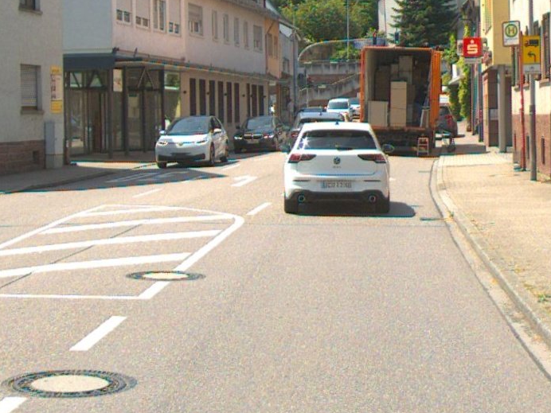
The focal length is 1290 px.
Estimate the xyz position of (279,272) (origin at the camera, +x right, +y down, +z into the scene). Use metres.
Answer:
(0.04, 0.63, 13.10)

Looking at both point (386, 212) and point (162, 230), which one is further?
point (386, 212)

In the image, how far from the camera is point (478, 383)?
25.0 feet

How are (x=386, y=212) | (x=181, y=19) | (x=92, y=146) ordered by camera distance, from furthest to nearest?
1. (x=181, y=19)
2. (x=92, y=146)
3. (x=386, y=212)

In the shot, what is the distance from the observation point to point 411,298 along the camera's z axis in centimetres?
1128

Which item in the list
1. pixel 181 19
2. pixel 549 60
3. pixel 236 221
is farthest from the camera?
pixel 181 19

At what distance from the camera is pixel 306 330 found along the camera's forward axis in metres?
9.59

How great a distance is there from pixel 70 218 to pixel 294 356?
11920 millimetres

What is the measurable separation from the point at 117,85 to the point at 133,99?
6082mm

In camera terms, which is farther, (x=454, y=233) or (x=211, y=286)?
(x=454, y=233)

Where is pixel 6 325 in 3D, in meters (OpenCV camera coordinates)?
(-2.01, 0.84, 9.82)

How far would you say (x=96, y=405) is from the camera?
7.15m

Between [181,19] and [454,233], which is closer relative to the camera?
[454,233]

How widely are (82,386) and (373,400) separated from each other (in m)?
1.78

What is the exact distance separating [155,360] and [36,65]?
105 ft

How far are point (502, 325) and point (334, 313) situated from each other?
137 cm

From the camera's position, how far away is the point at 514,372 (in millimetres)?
7947

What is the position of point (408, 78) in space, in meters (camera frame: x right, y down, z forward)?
(5.45, -5.03, 52.47)

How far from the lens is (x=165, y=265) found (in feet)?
45.1

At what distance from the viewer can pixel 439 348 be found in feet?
29.1

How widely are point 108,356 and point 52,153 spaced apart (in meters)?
32.2

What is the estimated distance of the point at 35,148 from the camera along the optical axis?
39229mm

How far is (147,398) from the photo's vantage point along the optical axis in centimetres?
734
